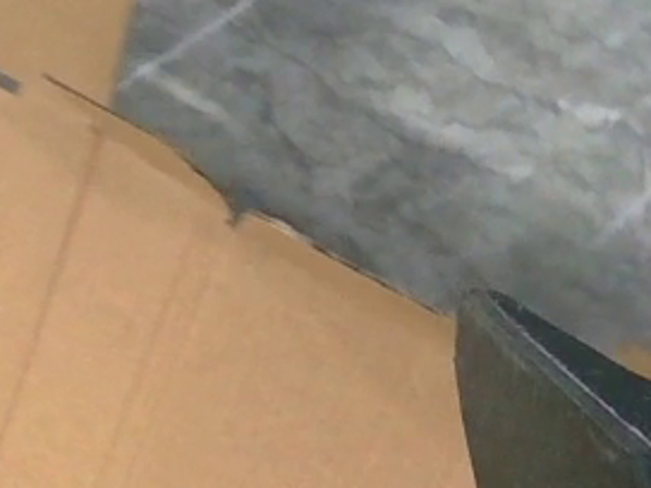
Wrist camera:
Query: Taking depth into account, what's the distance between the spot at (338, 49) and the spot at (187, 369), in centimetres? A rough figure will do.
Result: ~11 centimetres
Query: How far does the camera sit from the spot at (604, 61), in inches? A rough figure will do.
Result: ~12 inches
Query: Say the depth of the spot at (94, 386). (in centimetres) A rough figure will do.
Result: ~30 centimetres
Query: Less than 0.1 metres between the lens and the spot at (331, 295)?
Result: no
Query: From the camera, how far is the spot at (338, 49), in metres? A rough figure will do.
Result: ~0.33 metres
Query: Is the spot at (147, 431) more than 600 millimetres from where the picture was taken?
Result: no
